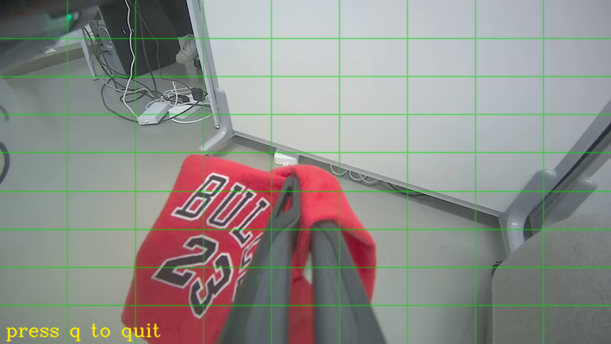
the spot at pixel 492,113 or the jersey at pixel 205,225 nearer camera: the jersey at pixel 205,225
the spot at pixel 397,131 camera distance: 24.2 in
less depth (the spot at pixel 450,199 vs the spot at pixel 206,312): the spot at pixel 206,312
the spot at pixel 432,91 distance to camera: 20.5 in
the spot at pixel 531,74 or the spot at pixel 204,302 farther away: the spot at pixel 531,74
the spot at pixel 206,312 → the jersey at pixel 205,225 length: 1.5 in
